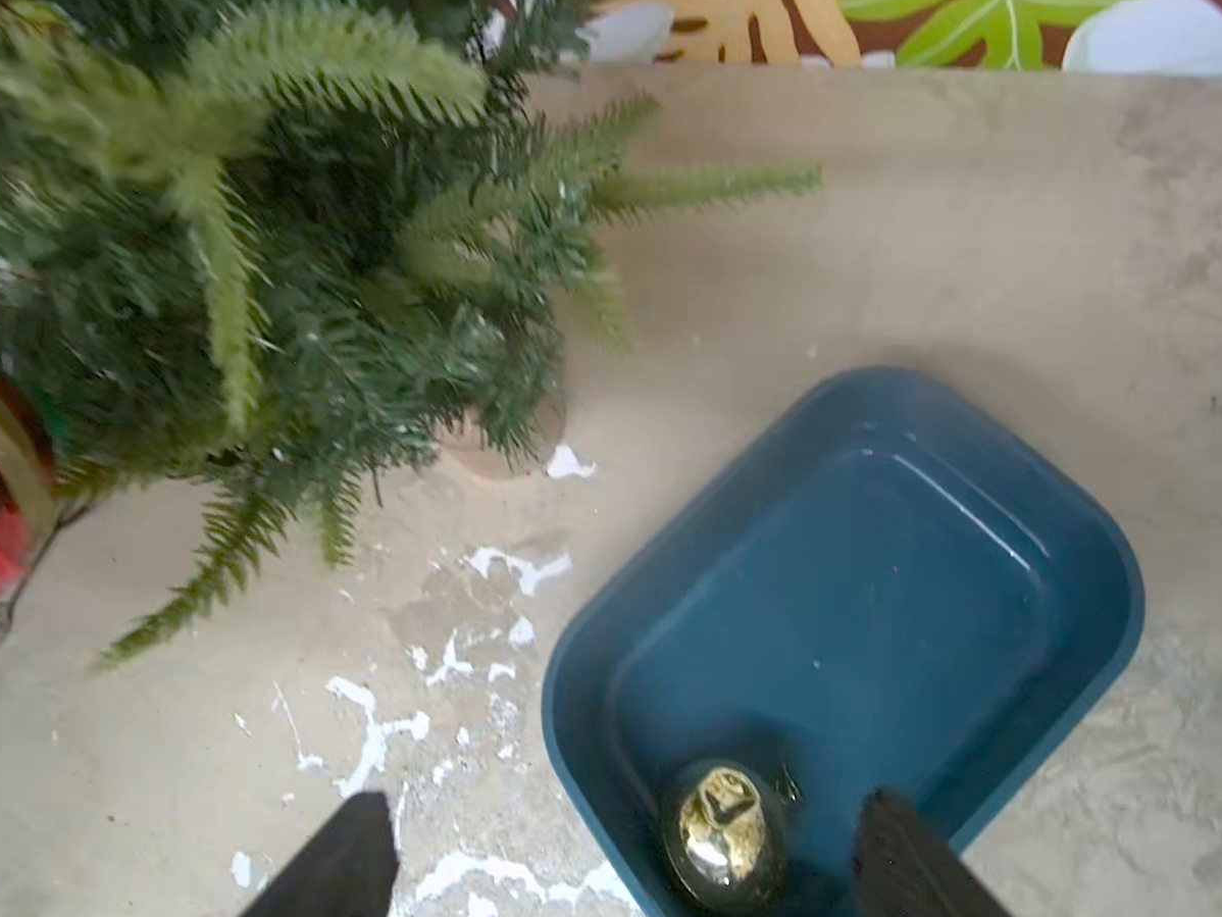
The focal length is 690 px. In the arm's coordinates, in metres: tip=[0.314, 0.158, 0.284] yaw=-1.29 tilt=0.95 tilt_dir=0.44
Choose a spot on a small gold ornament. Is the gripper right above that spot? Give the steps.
Small gold ornament: pixel (726, 838)
Spot straight below the gripper: (736, 822)
Error right in the image ≈ -0.005 m
Error up in the image ≈ -0.006 m
Image right, in the arm's axes = (cos(yaw), sin(yaw)) = (cos(-1.29), sin(-1.29)) = (0.277, -0.961)
Image up, in the arm's axes = (-sin(yaw), cos(yaw)) = (0.961, 0.277)
Move = error right × image right + error up × image up = -0.005 × (0.277, -0.961) + (-0.006) × (0.961, 0.277) = (-0.007, 0.003) m
Goal = tip + move = (0.314, 0.158) + (-0.007, 0.003) = (0.307, 0.161) m
Distance to move = √((-0.007)² + 0.003²) = 0.008 m
Lined up (within 0.02 m)? 0.008 < 0.02, so yes
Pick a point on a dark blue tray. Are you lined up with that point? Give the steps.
Dark blue tray: pixel (862, 572)
Spot straight below the gripper: (736, 822)
Error right in the image ≈ 0.070 m
Error up in the image ≈ 0.109 m
Image right, in the arm's axes = (cos(yaw), sin(yaw)) = (cos(-1.29), sin(-1.29)) = (0.277, -0.961)
Image up, in the arm's axes = (-sin(yaw), cos(yaw)) = (0.961, 0.277)
Move = error right × image right + error up × image up = 0.070 × (0.277, -0.961) + 0.109 × (0.961, 0.277) = (0.124, -0.037) m
Goal = tip + move = (0.314, 0.158) + (0.124, -0.037) = (0.438, 0.121) m
Distance to move = √(0.124² + (-0.037)²) = 0.129 m
Lined up (within 0.02 m)? 0.129 ≥ 0.02, so no
